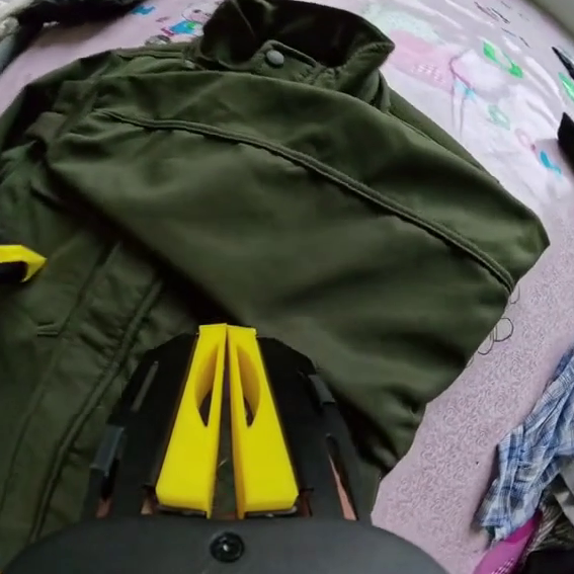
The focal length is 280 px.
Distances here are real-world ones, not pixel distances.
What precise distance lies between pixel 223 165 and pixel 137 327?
0.432ft

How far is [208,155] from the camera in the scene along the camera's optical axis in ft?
0.648

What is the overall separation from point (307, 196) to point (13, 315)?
27.5 cm

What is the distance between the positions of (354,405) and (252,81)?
24.8 cm

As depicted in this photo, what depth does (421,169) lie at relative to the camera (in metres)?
0.192

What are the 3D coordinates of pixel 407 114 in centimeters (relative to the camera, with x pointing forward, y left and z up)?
(23.5, -11.9, 16.0)

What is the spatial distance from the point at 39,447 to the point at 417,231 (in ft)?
1.089

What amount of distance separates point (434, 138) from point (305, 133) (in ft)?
0.421

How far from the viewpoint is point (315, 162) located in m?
0.195

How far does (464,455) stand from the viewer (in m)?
0.196

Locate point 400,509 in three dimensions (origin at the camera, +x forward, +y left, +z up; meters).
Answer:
(0.185, -0.107, -0.177)

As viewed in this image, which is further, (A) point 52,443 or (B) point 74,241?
(B) point 74,241

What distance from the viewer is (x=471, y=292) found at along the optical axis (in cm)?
18.2

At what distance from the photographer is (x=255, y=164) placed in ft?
0.634

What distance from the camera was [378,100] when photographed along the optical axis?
0.725 feet

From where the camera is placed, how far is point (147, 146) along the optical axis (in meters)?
0.213

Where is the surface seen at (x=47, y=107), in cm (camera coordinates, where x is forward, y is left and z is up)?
(21.1, 25.1, 22.0)

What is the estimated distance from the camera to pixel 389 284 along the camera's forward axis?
18.3 centimetres

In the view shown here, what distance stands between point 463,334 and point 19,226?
1.304 ft
